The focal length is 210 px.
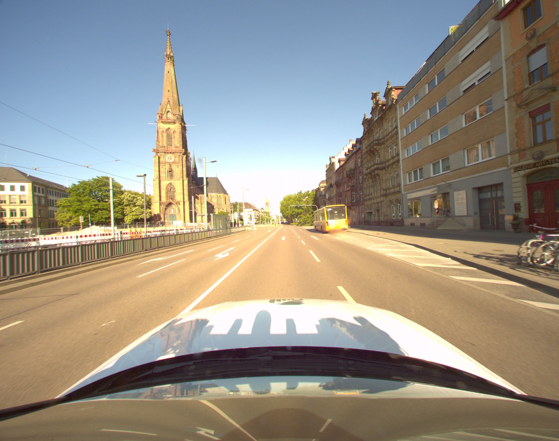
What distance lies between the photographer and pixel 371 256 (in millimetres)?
8497

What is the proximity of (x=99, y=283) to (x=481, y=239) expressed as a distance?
55.9ft

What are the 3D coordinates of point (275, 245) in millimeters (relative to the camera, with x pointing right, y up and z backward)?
(-492, -1692, -13656)

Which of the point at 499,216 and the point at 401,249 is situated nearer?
the point at 401,249

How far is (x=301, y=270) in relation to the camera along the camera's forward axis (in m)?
6.62

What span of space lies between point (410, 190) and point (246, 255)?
2493 centimetres

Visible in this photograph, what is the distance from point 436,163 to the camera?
73.8ft

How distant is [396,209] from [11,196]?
11684 centimetres

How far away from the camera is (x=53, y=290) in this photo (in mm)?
5974

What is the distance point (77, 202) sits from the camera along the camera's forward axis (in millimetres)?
61765

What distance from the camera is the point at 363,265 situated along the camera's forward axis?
7.07 m

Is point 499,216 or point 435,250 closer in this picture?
point 435,250

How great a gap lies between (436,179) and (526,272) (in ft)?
67.4

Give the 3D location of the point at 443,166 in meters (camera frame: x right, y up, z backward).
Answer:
(16.19, 5.29, -21.20)

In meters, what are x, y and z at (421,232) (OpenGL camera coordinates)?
(11.80, -1.10, -17.83)

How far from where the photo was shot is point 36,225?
7453 centimetres

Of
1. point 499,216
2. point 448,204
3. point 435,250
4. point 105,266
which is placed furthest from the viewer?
point 448,204

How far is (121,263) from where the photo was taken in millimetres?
9855

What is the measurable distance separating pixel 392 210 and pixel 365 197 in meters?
9.98

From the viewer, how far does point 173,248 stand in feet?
48.5

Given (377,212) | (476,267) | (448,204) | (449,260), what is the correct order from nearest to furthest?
(476,267)
(449,260)
(448,204)
(377,212)

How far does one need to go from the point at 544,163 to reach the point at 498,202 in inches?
169

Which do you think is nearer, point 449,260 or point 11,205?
point 449,260
